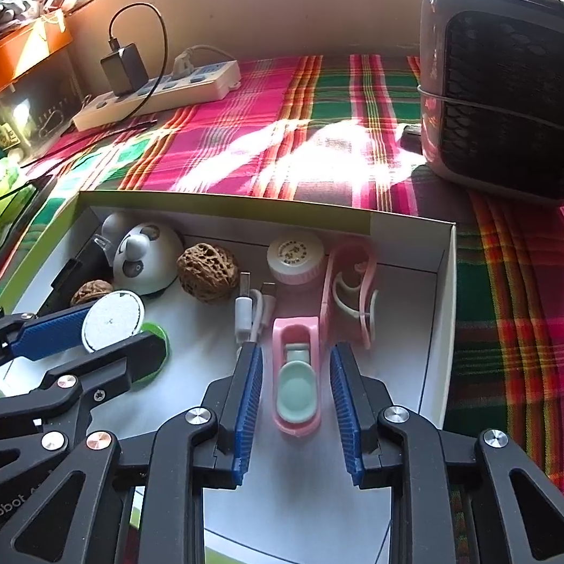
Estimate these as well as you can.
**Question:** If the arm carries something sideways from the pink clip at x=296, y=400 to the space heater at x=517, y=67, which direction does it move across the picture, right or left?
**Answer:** right

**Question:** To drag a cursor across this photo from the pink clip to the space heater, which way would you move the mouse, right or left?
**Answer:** right

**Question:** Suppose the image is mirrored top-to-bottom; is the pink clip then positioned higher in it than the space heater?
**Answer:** yes

